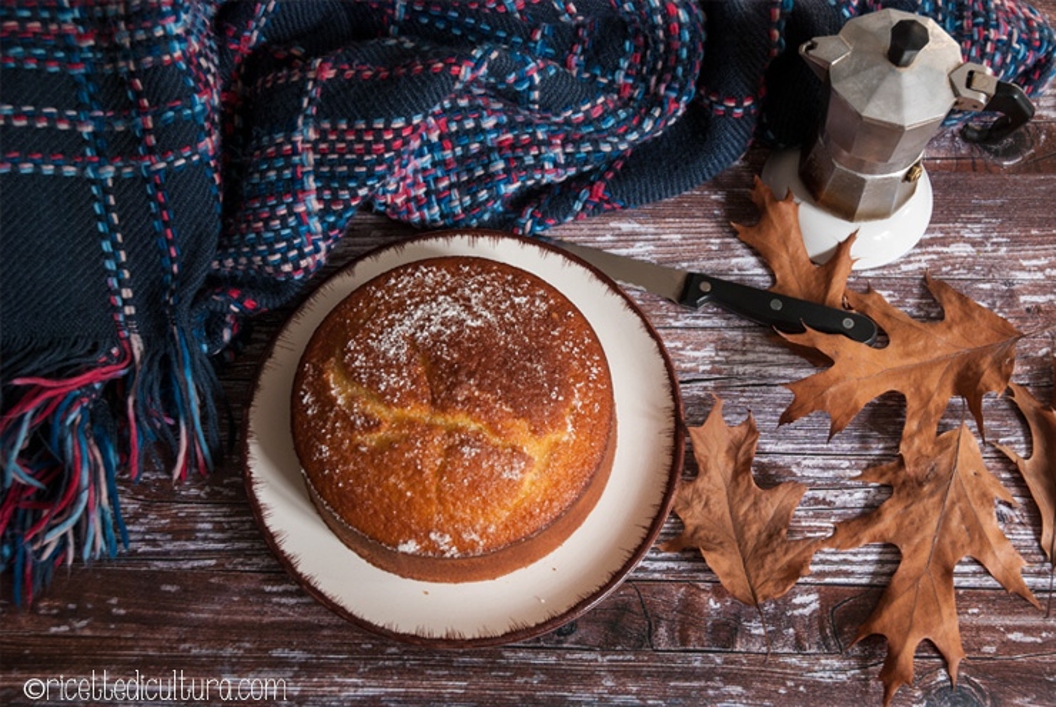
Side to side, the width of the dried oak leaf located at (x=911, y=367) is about 107 mm.
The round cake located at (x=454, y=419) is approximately 181 mm in width.
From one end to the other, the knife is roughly 218 mm.
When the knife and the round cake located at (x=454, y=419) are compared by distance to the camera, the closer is the round cake.
